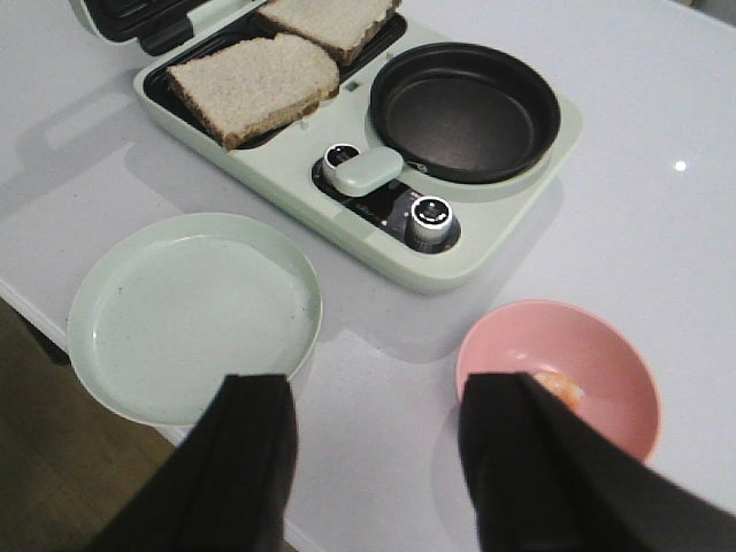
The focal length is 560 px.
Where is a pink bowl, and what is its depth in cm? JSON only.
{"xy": [533, 336], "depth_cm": 41.9}
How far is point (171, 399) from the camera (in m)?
0.407
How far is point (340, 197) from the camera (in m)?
0.448
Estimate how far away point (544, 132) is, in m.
0.491
